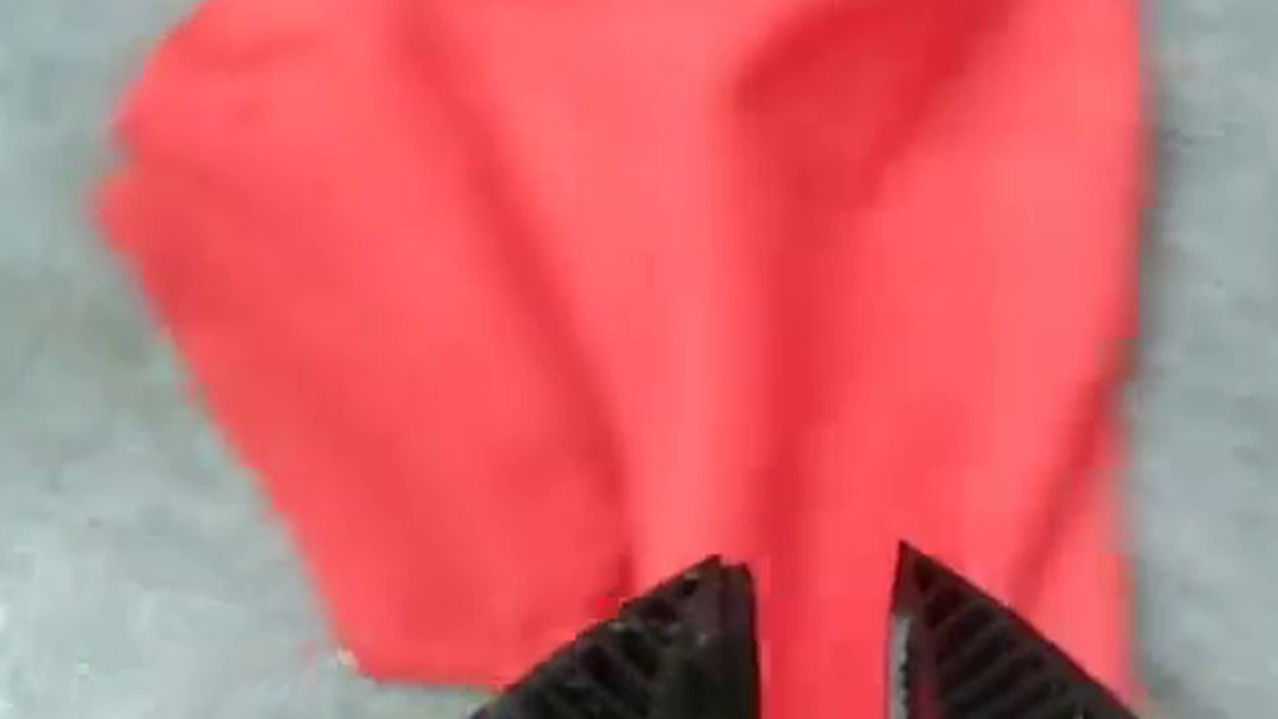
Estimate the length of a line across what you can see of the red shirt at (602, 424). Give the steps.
True span ≈ 17.9 cm
Edges: (222, 424), (1119, 424)
Span in pixels = 1119 - 222 = 897 px
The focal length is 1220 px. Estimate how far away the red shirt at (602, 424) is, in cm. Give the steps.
Distance = focal length × true span / span in pixels = 1220 × 17.9 / 897 = 24.3 cm
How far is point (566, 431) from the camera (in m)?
0.242
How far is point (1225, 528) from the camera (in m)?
0.227
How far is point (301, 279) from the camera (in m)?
0.245
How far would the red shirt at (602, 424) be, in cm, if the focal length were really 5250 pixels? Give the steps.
Distance = focal length × true span / span in pixels = 5250 × 17.9 / 897 = 104.8 cm
